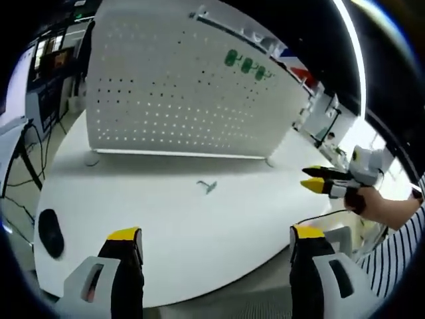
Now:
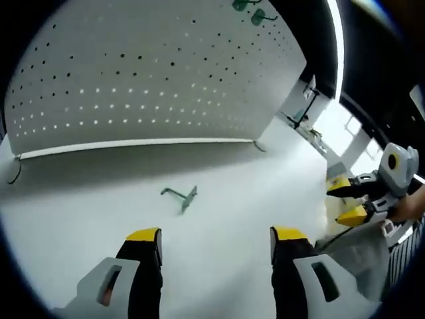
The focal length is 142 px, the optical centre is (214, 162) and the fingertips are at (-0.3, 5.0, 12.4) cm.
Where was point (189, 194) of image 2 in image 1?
[211, 184]
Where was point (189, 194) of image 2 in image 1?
[211, 184]
